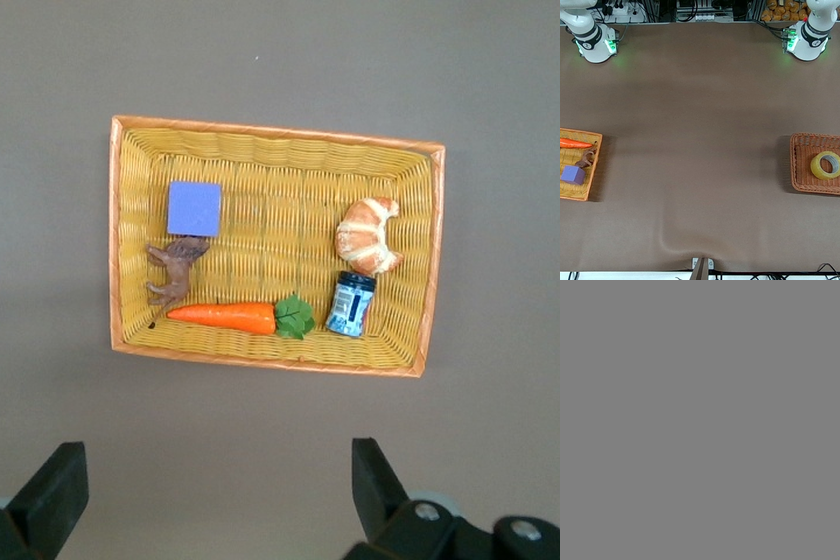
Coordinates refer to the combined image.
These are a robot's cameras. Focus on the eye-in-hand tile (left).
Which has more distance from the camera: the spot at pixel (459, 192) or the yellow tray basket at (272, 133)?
The more distant is the spot at pixel (459, 192).

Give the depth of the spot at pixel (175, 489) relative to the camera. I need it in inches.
The spot at pixel (175, 489) sits about 25.0in away.

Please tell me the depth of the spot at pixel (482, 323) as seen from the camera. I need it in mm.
635mm or so.

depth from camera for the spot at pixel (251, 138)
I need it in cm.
The spot at pixel (251, 138) sits about 52.6cm away.

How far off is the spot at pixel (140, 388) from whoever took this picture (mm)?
Estimated at 615mm.

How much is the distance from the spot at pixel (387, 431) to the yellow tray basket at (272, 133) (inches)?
roughly 17.0in

